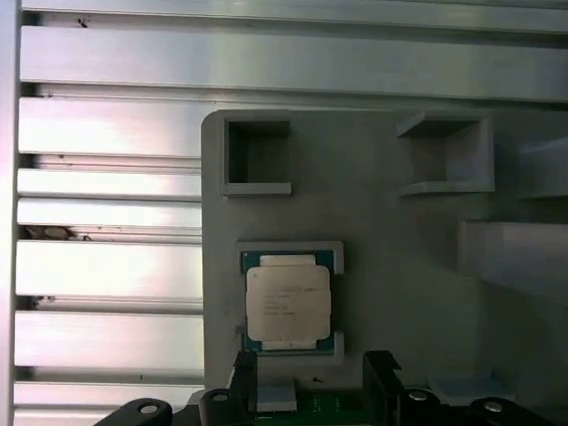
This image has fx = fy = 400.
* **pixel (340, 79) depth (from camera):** 22.4 centimetres
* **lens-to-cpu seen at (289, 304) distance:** 20.3 centimetres
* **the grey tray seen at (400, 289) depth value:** 21.9 centimetres
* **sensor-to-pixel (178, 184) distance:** 22.3 centimetres
